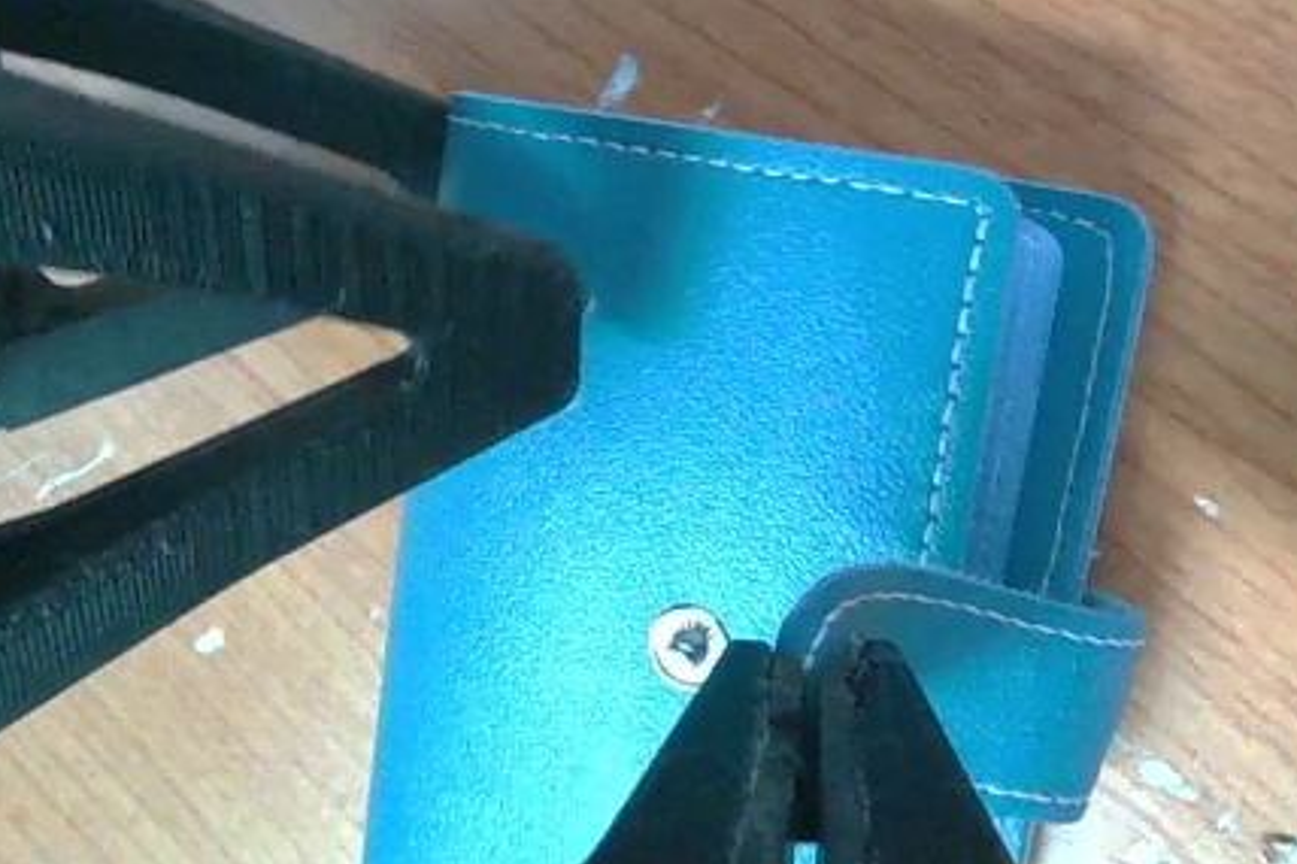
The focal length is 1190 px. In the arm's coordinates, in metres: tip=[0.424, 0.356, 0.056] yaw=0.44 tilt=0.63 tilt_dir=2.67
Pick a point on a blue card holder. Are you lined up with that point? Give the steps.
Blue card holder: at (837, 432)
Spot straight below the gripper: (970, 574)
Offset right in the picture ~ -0.006 m
Offset up in the picture ~ 0.018 m
Picture right, in the arm's axes = (cos(yaw), sin(yaw)) = (cos(0.44), sin(0.44)) = (0.905, 0.426)
Picture up, in the arm's axes = (-sin(yaw), cos(yaw)) = (-0.426, 0.905)
Move = offset right * picture right + offset up * picture up = -0.006 * (0.905, 0.426) + 0.018 * (-0.426, 0.905) = (-0.013, 0.014) m
Goal = tip + move = (0.424, 0.356) + (-0.013, 0.014) = (0.411, 0.370) m
Length of the move = sqrt((-0.013)**2 + 0.014**2) = 0.019 m
Lined up (within 0.02 m)? 0.019 < 0.02, so yes
